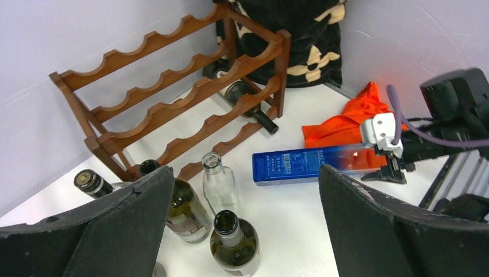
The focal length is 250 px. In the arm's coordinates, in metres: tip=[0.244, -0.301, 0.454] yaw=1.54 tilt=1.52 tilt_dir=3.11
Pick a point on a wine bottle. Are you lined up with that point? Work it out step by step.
Wine bottle: pixel (234, 242)
Spot straight below the gripper: (256, 260)
Offset right in the image ~ -0.026 m
Offset up in the image ~ 0.009 m
Image right, in the arm's axes = (cos(yaw), sin(yaw)) = (cos(1.54), sin(1.54)) = (0.031, 1.000)
Image up, in the arm's axes = (-sin(yaw), cos(yaw)) = (-1.000, 0.031)
Move = offset right * image right + offset up * image up = -0.026 * (0.031, 1.000) + 0.009 * (-1.000, 0.031) = (-0.010, -0.026) m
Target = tip + move = (0.244, -0.301) + (-0.010, -0.026) = (0.234, -0.327) m
Length of the move = sqrt((-0.010)**2 + (-0.026)**2) = 0.028 m
Lined up (within 0.02 m)? 0.028 >= 0.02, so no
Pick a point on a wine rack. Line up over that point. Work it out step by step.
Wine rack: pixel (106, 144)
Spot straight below the gripper: (256, 260)
Offset right in the image ~ -0.236 m
Offset up in the image ~ 0.159 m
Image right, in the arm's axes = (cos(yaw), sin(yaw)) = (cos(1.54), sin(1.54)) = (0.031, 1.000)
Image up, in the arm's axes = (-sin(yaw), cos(yaw)) = (-1.000, 0.031)
Move = offset right * image right + offset up * image up = -0.236 * (0.031, 1.000) + 0.159 * (-1.000, 0.031) = (-0.166, -0.231) m
Target = tip + move = (0.244, -0.301) + (-0.166, -0.231) = (0.078, -0.532) m
Length of the move = sqrt((-0.166)**2 + (-0.231)**2) = 0.284 m
Lined up before the move (within 0.02 m)? 0.284 >= 0.02, so no
